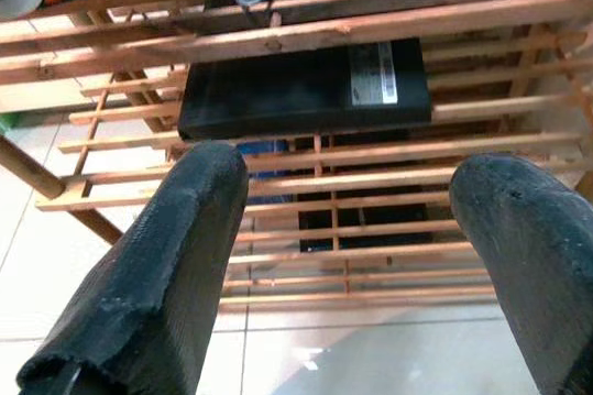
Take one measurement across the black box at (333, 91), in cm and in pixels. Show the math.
Actual size ≈ 25.8 cm
Opposite edges: (180, 108), (427, 81)
Apparent size = √((427 − 180)² + (108 − 81)²) = 248 px
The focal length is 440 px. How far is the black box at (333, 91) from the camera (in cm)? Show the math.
Distance from the camera = focal length × actual size ÷ apparent size = 440 × 25.8 ÷ 248 = 45.8 cm
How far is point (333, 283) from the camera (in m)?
0.800
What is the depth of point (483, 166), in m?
0.089
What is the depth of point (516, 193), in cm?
7.6
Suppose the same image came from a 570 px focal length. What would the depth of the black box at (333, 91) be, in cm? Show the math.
Distance from the camera = focal length × actual size ÷ apparent size = 570 × 25.8 ÷ 248 = 59.3 cm
